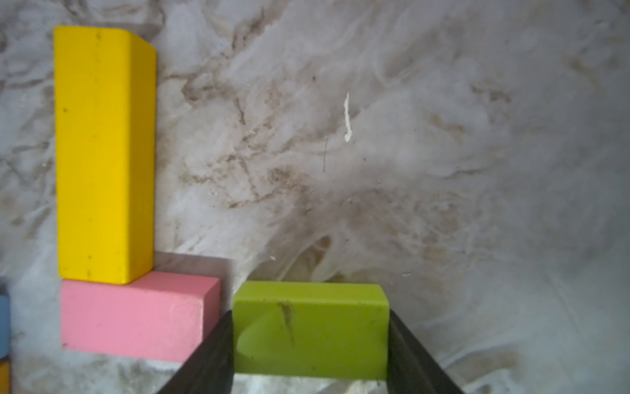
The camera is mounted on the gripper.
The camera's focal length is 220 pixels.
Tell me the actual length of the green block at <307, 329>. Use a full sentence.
The true length of the green block at <307, 329>, not its pixel size, is 5.8 cm.

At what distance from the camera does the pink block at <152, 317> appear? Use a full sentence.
The pink block at <152, 317> appears at a camera distance of 8.8 cm.

